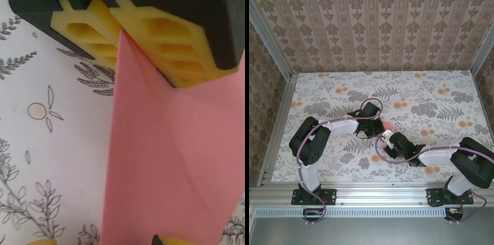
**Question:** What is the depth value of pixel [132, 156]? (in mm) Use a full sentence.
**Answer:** Measured from the camera, pixel [132, 156] is 108 mm away.

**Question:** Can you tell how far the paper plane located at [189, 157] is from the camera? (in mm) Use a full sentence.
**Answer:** The paper plane located at [189, 157] has a depth from the camera of 123 mm.

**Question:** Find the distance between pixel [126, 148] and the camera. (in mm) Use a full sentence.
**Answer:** Pixel [126, 148] is at a depth of 106 mm.

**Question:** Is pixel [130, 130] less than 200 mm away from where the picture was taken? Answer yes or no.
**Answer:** Yes

